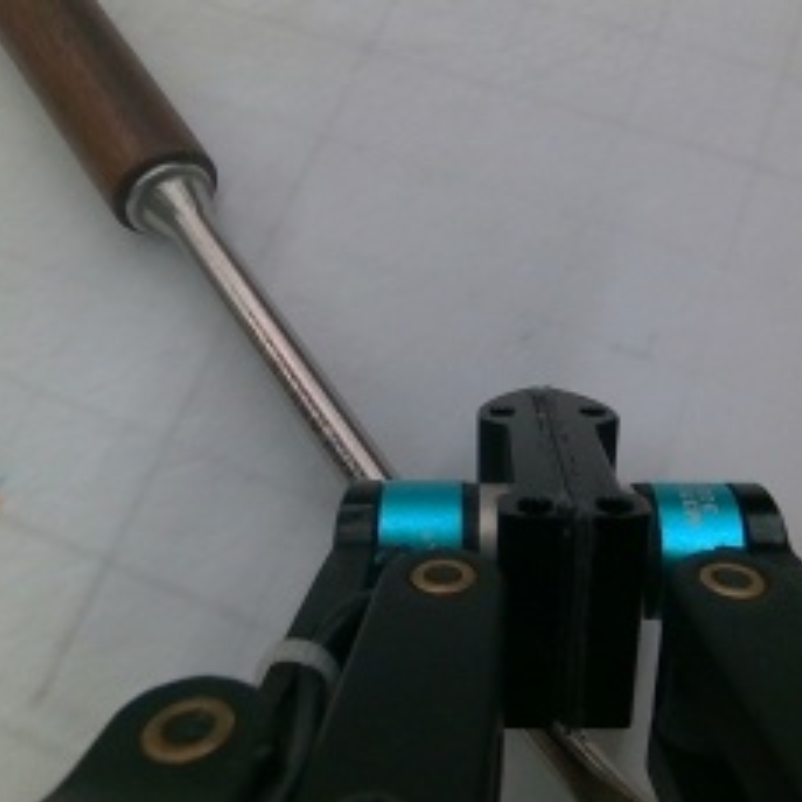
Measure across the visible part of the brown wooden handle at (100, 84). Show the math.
Physical span ≈ 1.6 cm
Endpoints: (54, 116), (138, 59)
Apparent span = √((138 − 54)² + (116 − 59)²) = 102 px
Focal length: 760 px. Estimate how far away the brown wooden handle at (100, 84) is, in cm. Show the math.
Depth = focal length × physical span ÷ apparent span = 760 × 1.6 ÷ 102 = 11.9 cm
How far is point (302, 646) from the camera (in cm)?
6.8
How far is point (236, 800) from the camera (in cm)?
4.9
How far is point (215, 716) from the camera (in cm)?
5.6
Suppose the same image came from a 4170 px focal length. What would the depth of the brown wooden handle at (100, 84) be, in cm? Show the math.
Depth = focal length × physical span ÷ apparent span = 4170 × 1.6 ÷ 102 = 65.4 cm
